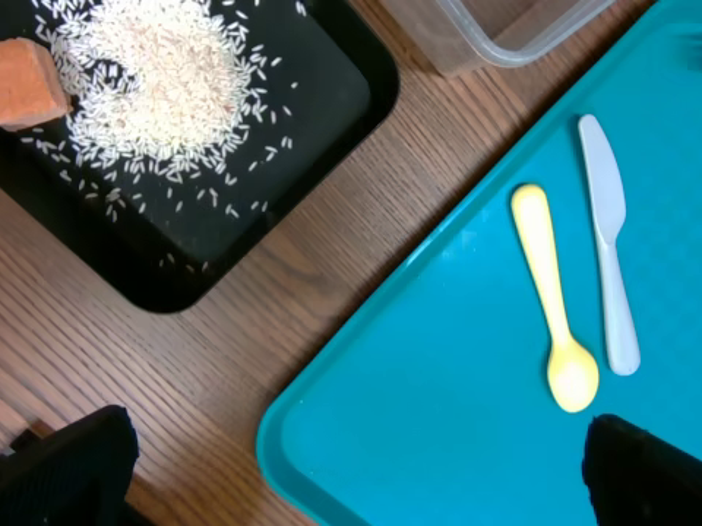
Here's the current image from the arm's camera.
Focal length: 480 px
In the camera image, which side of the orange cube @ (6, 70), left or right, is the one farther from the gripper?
left
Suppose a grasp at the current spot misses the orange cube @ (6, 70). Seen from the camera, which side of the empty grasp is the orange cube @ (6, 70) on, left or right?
left
